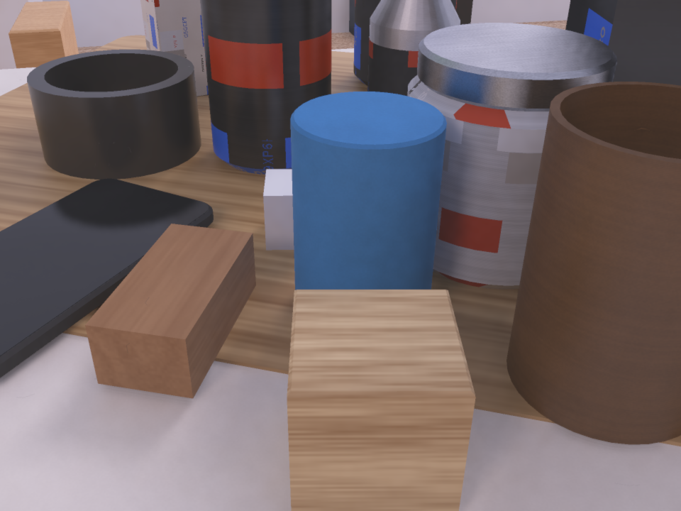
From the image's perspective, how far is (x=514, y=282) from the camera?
0.990 feet

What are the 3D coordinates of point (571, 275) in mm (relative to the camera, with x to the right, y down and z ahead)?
(70, 6, 215)

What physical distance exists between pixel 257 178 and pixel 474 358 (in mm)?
187

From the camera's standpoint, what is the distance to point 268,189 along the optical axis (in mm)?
328

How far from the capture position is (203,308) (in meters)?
0.25

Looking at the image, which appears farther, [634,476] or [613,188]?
[634,476]

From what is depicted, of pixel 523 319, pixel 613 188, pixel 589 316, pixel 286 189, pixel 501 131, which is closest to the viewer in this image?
pixel 613 188

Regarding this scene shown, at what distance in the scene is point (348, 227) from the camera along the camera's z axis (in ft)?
0.82

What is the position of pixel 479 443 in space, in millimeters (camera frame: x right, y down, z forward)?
(46, 63, 235)

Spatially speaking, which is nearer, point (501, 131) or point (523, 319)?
point (523, 319)

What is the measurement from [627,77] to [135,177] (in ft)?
0.86

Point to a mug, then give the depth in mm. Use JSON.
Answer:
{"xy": [605, 267], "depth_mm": 206}

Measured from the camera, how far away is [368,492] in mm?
203

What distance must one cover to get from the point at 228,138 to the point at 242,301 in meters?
0.14

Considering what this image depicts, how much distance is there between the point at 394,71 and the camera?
0.40m

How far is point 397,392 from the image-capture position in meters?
0.18

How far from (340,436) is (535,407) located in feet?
0.29

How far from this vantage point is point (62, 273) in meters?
0.30
